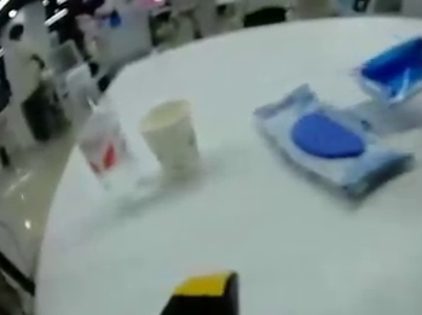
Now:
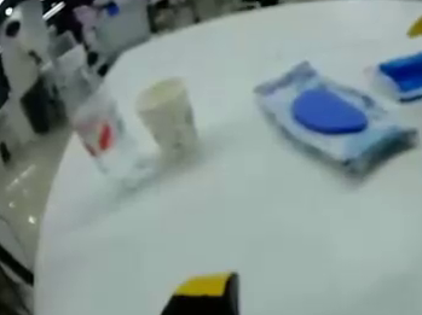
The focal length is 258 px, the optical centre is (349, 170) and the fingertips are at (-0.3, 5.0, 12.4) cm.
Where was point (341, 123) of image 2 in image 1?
[339, 148]
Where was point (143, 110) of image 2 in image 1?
[146, 131]
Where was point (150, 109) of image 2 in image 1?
[154, 130]
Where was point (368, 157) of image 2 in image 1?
[365, 182]
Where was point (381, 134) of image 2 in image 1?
[378, 159]
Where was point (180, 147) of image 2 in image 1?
[182, 168]
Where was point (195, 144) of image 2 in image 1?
[197, 165]
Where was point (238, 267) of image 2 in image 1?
[238, 268]
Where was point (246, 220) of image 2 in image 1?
[246, 240]
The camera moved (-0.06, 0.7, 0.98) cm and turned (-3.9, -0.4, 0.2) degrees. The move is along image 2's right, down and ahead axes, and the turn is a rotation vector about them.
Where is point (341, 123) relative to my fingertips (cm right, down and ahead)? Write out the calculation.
Same point in image 1: (339, 148)
Lens distortion: small
Corrected for the turn = (339, 148) rotated by (3.9, 0.4, -0.2) degrees = (341, 130)
Parallax in y = 130 - 123 = 7 px, too small to triangulate
Depth by eye: about 29.9 cm
Right of the camera = (x - centre x) * depth / focal length = (341 - 349) * 29.9 / 258 = -0.9 cm
Down from the camera = (y - centre y) * depth / focal length = (123 - 170) * 29.9 / 258 = -5.4 cm
Offset = (right, down, depth) - fingertips = (-0.9, -5.4, 29.9) - (-0.3, 5.0, 12.4) = (-0.6, -10.4, 17.5) cm
Between the fingers? no
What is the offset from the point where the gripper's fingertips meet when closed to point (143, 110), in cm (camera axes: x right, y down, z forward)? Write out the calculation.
Same point in image 1: (146, 131)
Lens distortion: too large to triangulate
Depth by eye: about 19.7 cm
Right of the camera: about -21.3 cm
Down from the camera: about -6.2 cm
Offset = (right, down, depth) - fingertips = (-21.3, -6.2, 19.7) - (-0.3, 5.0, 12.4) = (-21.0, -11.2, 7.3) cm
Between the fingers? no
